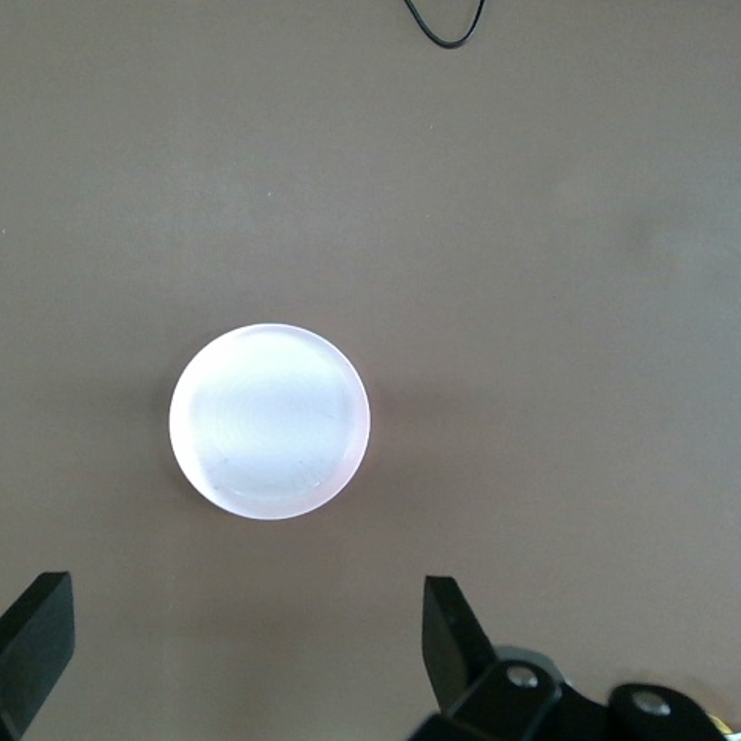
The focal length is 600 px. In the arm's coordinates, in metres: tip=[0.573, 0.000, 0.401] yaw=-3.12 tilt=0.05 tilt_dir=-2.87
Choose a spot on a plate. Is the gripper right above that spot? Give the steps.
Plate: at (267, 405)
Where the gripper would land: (258, 393)
Error right in the image ≈ 0.008 m
Error up in the image ≈ -0.011 m
Image right, in the arm's axes = (cos(yaw), sin(yaw)) = (cos(-3.12), sin(-3.12)) = (-1.000, -0.022)
Image up, in the arm's axes = (-sin(yaw), cos(yaw)) = (0.022, -1.000)
Move = error right · image right + error up · image up = 0.008 · (-1.000, -0.022) + (-0.011) · (0.022, -1.000) = (-0.008, 0.011) m
Target = tip + move = (0.573, 0.000) + (-0.008, 0.011) = (0.565, 0.011) m
Length of the move = √((-0.008)² + 0.011²) = 0.014 m
Lined up (within 0.02 m)? 0.014 < 0.02, so yes
